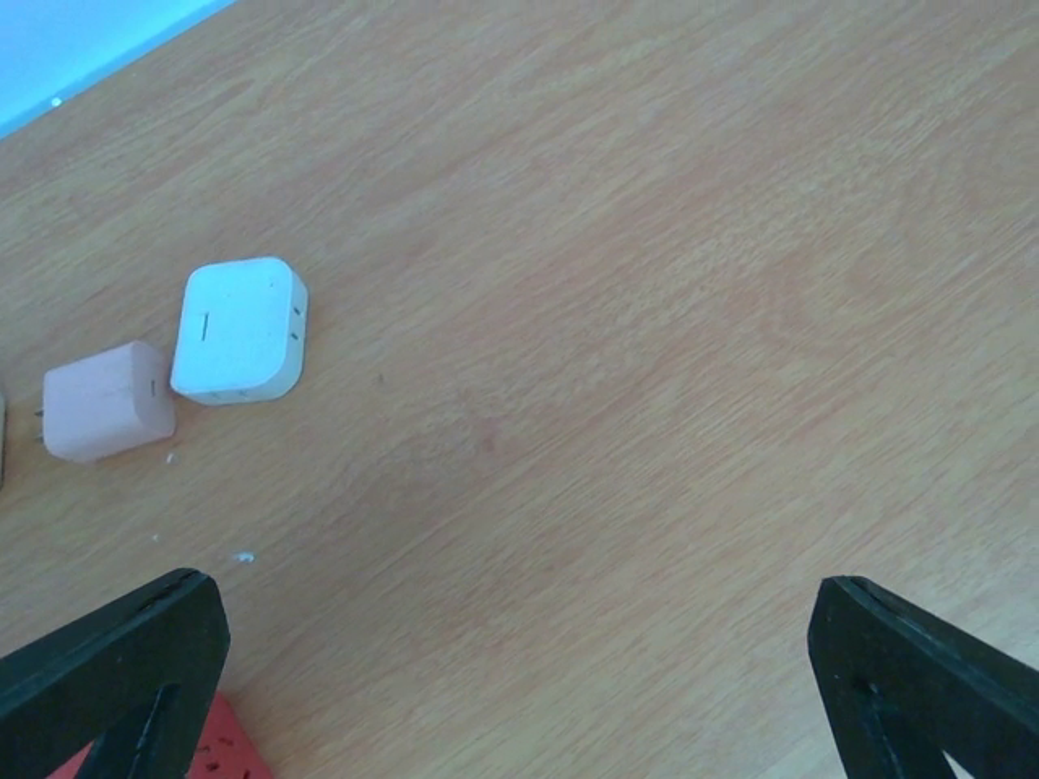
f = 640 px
(1) In a y-up frame laid over the photo, is the y component of the offset vector from the white adapter at column 244, row 315 toward the red block at column 224, row 755 positive or negative?
Solution: Negative
(2) Suppose the image is a map with north at the bottom. Is the white adapter at column 244, row 315 north of the red block at column 224, row 755?
Solution: No
